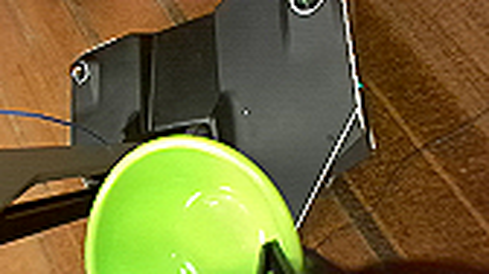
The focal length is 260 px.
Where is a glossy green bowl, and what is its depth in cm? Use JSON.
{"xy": [190, 211], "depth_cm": 16.4}
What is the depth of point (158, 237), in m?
0.163
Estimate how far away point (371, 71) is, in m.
0.660
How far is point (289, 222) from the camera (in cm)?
14.7
